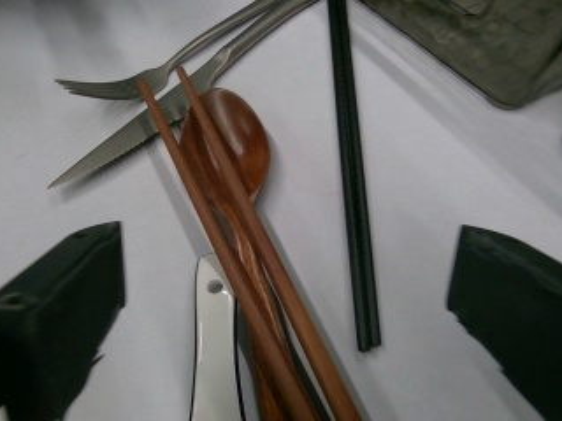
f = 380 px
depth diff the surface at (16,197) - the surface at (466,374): 47 mm
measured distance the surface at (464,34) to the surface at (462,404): 172 mm
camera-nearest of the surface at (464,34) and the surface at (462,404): the surface at (462,404)
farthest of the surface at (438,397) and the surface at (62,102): the surface at (62,102)
